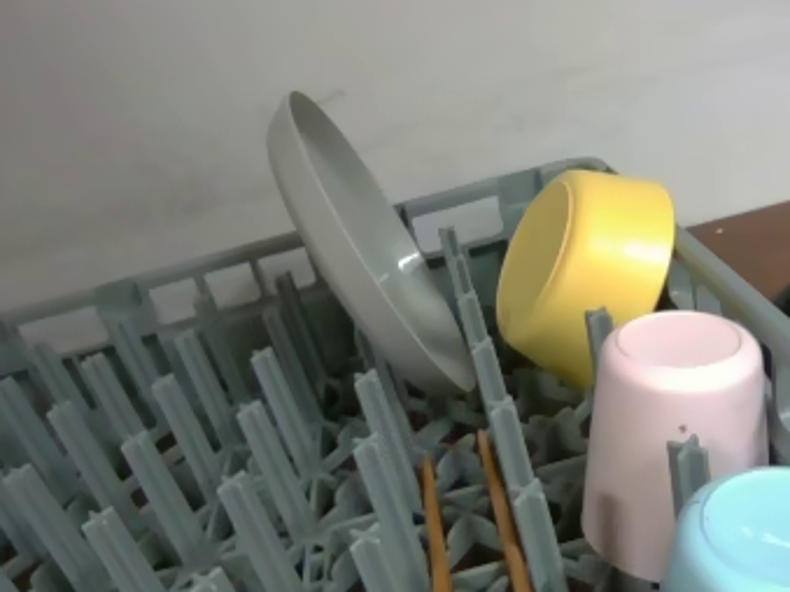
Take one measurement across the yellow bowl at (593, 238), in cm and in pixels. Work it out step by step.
Actual size ≈ 10.5 cm
Opposite edges: (538, 362), (631, 177)
Size in the image = √((631 - 538)² + (362 - 177)²) = 207 px
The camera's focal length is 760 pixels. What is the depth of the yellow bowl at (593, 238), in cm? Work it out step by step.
Distance from the camera = focal length × actual size / size in the image = 760 × 10.5 / 207 = 38.6 cm
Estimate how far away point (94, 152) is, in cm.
55.1
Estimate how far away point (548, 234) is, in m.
0.385
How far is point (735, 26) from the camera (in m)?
0.561
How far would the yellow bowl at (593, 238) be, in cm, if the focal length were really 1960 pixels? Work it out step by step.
Distance from the camera = focal length × actual size / size in the image = 1960 × 10.5 / 207 = 99.4 cm
